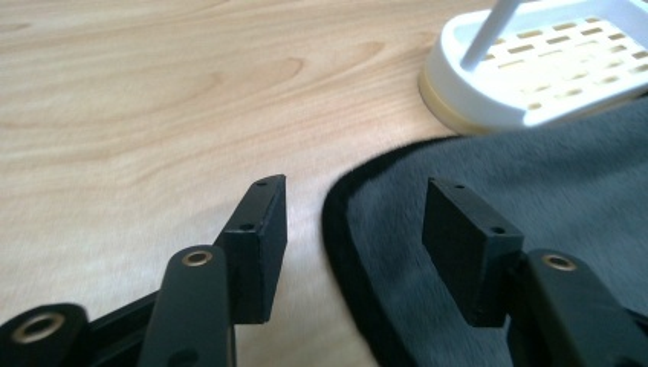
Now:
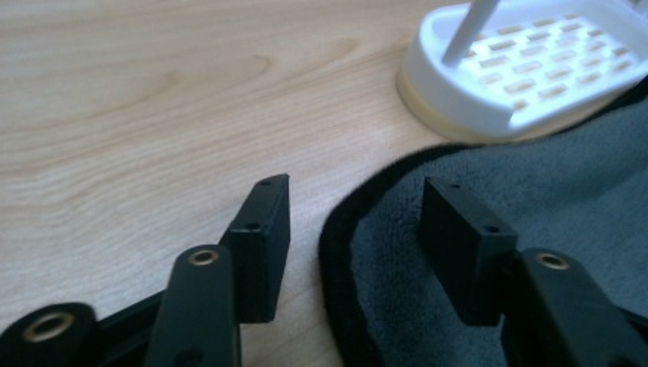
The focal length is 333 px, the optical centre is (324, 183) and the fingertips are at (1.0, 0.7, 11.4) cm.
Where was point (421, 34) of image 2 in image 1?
[442, 39]
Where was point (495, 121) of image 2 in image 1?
[509, 121]
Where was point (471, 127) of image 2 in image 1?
[485, 126]
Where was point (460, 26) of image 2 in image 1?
[480, 31]
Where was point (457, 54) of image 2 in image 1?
[476, 57]
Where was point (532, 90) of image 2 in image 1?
[548, 92]
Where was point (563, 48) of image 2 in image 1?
[582, 51]
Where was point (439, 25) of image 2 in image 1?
[460, 30]
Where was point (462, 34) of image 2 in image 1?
[481, 38]
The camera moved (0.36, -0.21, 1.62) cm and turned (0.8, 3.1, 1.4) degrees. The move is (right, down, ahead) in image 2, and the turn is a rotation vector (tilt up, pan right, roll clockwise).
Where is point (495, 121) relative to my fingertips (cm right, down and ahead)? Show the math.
In image 1: (509, 121)
Lens distortion: small
Without the rotation = (509, 121) rotated by (-0.8, -3.1, -1.4) degrees = (484, 123)
Parallax in x = 484 - 495 = -11 px
Pixels from centre = 484 - 324 = 160 px
Depth = (focal length · move right - pixels from centre · move ahead) / parallax = (333 · 0.36 - 160 · 1.62) / (-11) = (119.88 - 259.2) / (-11) = -139.32 / (-11) = 12.7 cm
Right of the camera = (x - centre x) · depth / focal length = (495 - 324) · 12.7 / 333 = 6.5 cm
Down from the camera = (y - centre y) · depth / focal length = (121 - 183) · 12.7 / 333 = -2.4 cm
Offset = (right, down, depth) - fingertips = (6.5, -2.4, 12.7) - (1.0, 0.7, 11.4) = (5.5, -3.1, 1.3) cm
Between the fingers? no
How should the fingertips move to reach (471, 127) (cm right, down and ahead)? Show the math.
In image 1: (485, 126)
Lens distortion: small
Without the rotation = (485, 126) rotated by (-0.8, -3.1, -1.4) degrees = (462, 128)
Parallax in x = 462 - 471 = -9 px, too small to triangulate
Depth ≈ 13.9 cm
Right of the camera = (x - centre x) · depth / focal length = (471 - 324) · 13.9 / 333 = 6.1 cm
Down from the camera = (y - centre y) · depth / focal length = (127 - 183) · 13.9 / 333 = -2.3 cm
Offset = (right, down, depth) - fingertips = (6.1, -2.3, 13.9) - (1.0, 0.7, 11.4) = (5.1, -3.0, 2.5) cm
Between the fingers? no
